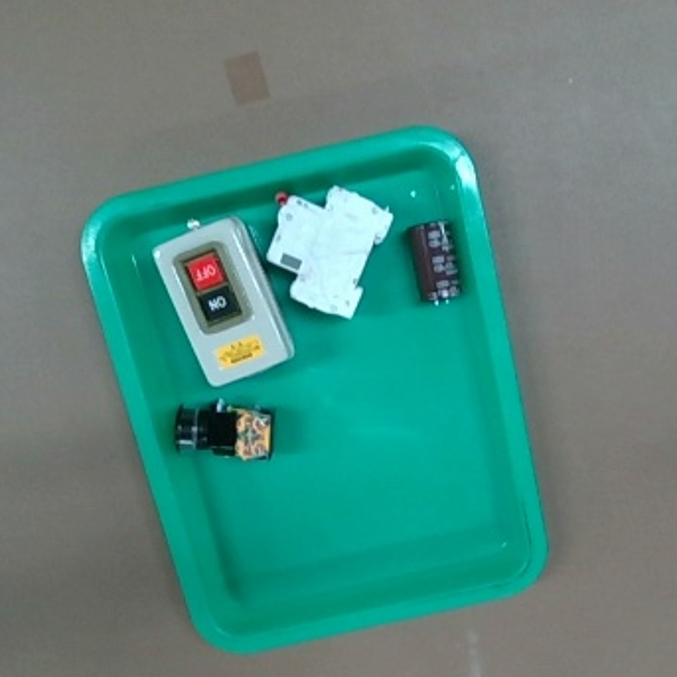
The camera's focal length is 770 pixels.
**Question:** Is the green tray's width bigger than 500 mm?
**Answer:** No.

